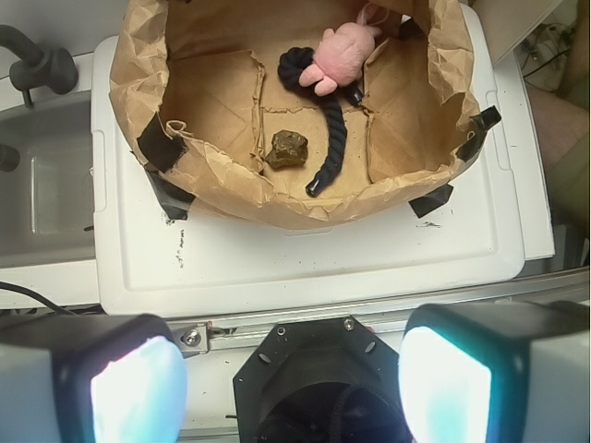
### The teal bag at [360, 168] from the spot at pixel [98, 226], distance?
I can't tell, because I don't see any teal bag.

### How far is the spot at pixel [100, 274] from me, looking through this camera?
The estimated depth of the spot at pixel [100, 274] from the camera is 28.9 centimeters.

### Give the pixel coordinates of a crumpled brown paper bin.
[231, 190]

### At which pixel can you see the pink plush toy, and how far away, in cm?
[340, 53], 25.3 centimeters

